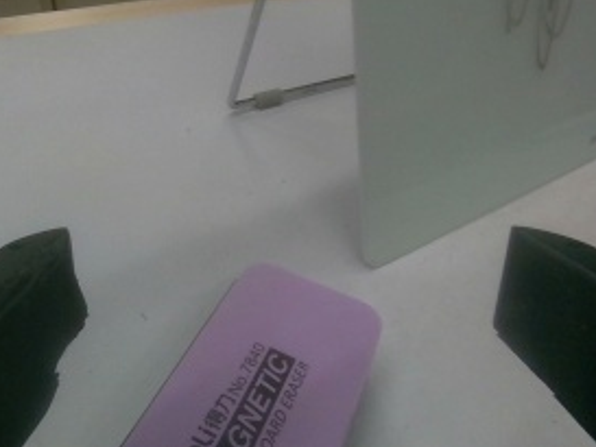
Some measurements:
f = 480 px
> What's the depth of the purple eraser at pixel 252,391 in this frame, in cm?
13.1 centimeters
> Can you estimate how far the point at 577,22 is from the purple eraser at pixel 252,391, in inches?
9.7 inches
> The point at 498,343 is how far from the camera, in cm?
19.8 centimeters
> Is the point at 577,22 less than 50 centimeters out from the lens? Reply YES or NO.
YES
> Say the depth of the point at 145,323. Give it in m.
0.176 meters
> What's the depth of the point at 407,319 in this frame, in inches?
7.8 inches
